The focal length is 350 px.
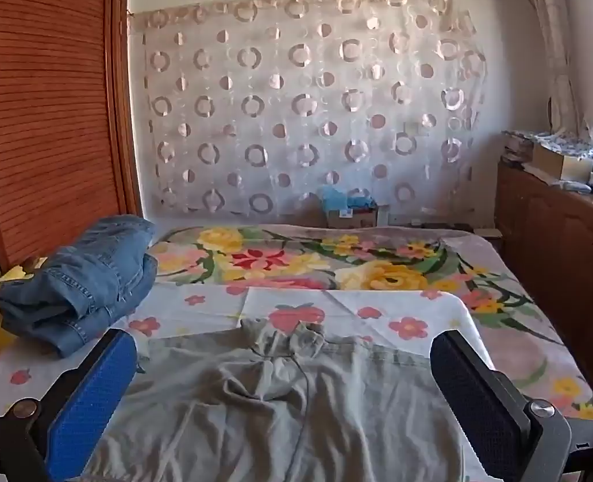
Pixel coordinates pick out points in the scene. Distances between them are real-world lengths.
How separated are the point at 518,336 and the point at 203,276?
95.8 centimetres

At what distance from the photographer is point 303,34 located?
1942 millimetres

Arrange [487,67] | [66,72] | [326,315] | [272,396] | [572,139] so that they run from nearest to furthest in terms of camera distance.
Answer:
[272,396], [326,315], [66,72], [572,139], [487,67]

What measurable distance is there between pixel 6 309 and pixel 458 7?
2495mm

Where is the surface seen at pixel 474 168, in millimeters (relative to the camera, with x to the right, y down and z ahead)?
(1122, -451, 2042)

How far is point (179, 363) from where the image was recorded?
1.180 feet

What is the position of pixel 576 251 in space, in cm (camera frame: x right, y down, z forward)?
(122.1, 4.8, 121.9)

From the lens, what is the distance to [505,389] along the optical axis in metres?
0.073

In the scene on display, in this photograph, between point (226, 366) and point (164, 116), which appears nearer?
point (226, 366)

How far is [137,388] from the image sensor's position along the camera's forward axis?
0.316 m

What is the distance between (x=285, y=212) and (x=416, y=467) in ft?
6.969

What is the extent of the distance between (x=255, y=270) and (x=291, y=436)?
3.175 ft

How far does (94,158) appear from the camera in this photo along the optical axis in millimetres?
1224

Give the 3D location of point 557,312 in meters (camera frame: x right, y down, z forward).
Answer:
(1.225, 0.333, 1.338)

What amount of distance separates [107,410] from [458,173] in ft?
7.556

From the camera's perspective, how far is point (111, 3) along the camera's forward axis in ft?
3.781

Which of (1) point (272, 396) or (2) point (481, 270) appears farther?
(2) point (481, 270)

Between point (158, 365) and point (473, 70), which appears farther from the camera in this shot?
point (473, 70)

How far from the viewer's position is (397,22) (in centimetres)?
183.4

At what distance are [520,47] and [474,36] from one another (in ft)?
1.088

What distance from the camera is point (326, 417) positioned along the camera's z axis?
0.933ft

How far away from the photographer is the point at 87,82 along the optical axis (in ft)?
3.671

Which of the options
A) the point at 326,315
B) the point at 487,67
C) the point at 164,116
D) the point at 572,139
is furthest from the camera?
the point at 164,116
